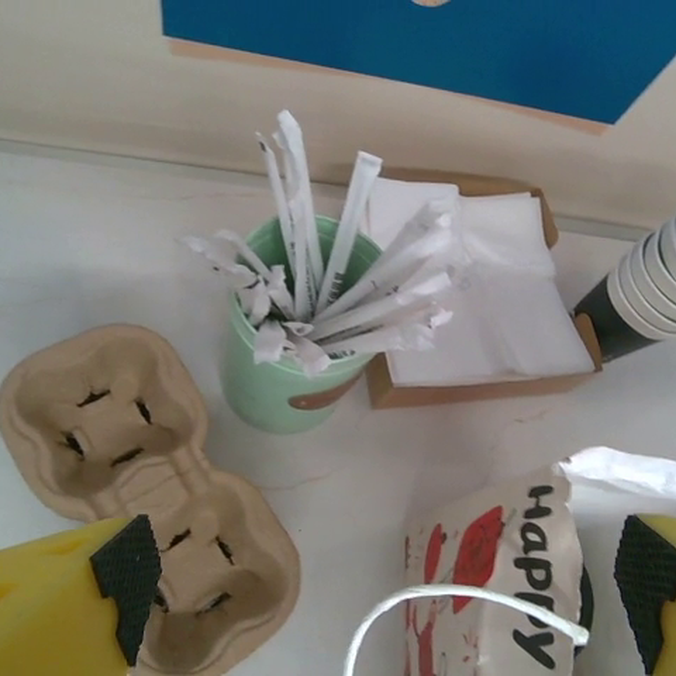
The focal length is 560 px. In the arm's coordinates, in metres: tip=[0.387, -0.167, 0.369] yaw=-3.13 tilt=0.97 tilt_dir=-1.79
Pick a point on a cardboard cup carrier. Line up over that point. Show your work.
Cardboard cup carrier: at (135, 479)
Where the gripper would land: (240, 602)
Gap right in the picture ~ -0.069 m
Gap up in the picture ~ 0.063 m
Picture right, in the arm's axes = (cos(yaw), sin(yaw)) = (cos(-3.13), sin(-3.13)) = (-1.000, -0.012)
Picture up, in the arm's axes = (-sin(yaw), cos(yaw)) = (0.012, -1.000)
Move = gap right * picture right + gap up * picture up = -0.069 * (-1.000, -0.012) + 0.063 * (0.012, -1.000) = (0.070, -0.062) m
Goal = tip + move = (0.387, -0.167) + (0.070, -0.062) = (0.457, -0.229) m
Length of the move = sqrt(0.070**2 + (-0.062)**2) = 0.094 m
Lined up before the move (within 0.02 m)? 0.094 >= 0.02, so no
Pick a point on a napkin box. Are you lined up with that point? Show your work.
Napkin box: at (480, 310)
Where the gripper would land: (240, 602)
Gap right in the picture ~ 0.189 m
Gap up in the picture ~ 0.240 m
Picture right, in the arm's axes = (cos(yaw), sin(yaw)) = (cos(-3.13), sin(-3.13)) = (-1.000, -0.012)
Picture up, in the arm's axes = (-sin(yaw), cos(yaw)) = (0.012, -1.000)
Move = gap right * picture right + gap up * picture up = 0.189 * (-1.000, -0.012) + 0.240 * (0.012, -1.000) = (-0.186, -0.242) m
Goal = tip + move = (0.387, -0.167) + (-0.186, -0.242) = (0.201, -0.409) m
Length of the move = sqrt((-0.186)**2 + (-0.242)**2) = 0.305 m
Lined up (within 0.02 m)? 0.305 >= 0.02, so no
